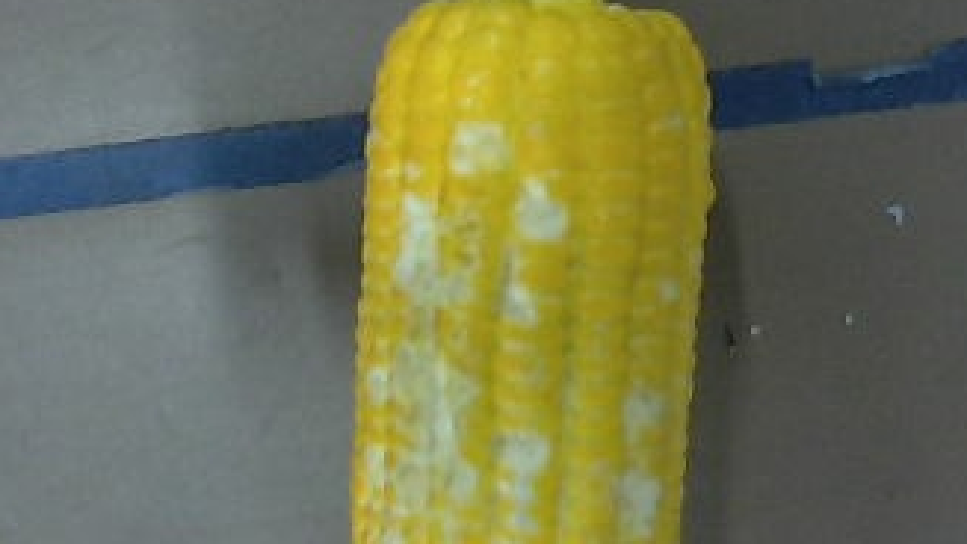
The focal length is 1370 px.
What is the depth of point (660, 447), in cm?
19.0
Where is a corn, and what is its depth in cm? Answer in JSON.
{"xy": [539, 193], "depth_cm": 17.8}
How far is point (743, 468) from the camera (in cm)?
23.2
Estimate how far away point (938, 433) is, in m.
0.23
